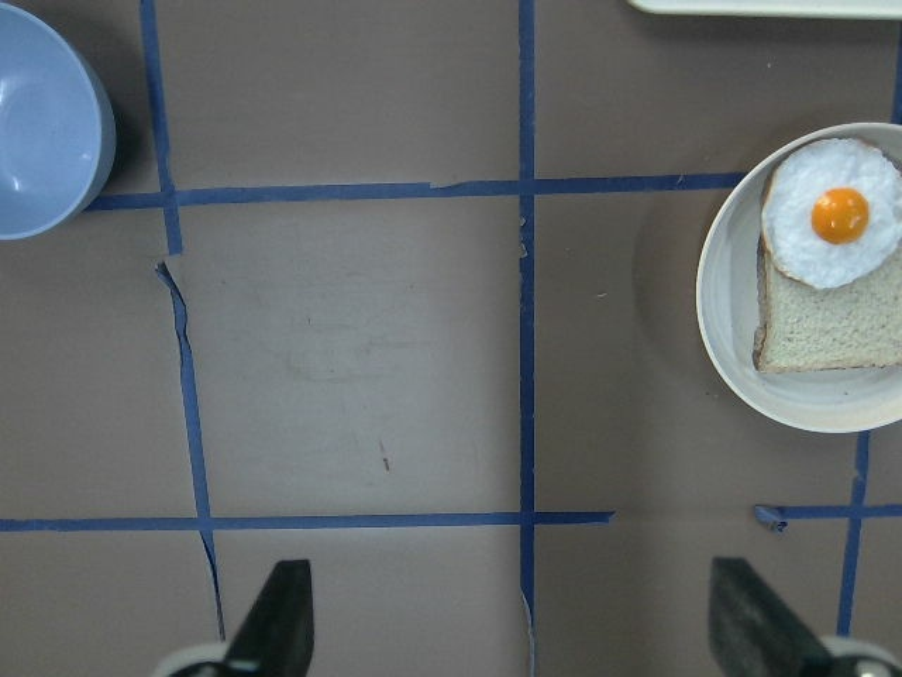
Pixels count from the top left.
(1) Which direction, right or left, do you sweep the fried egg seen at (832, 215) to get it closer to the gripper, as the camera sees it?
Solution: left
(2) Hit the fried egg seen at (832, 215) sideways toward the farthest side edge of the frame. Which way is that, left or right?
Solution: left
(3) Counting pixel columns from the left edge, does the blue bowl seen at (58, 126) come before the middle column?
Solution: yes
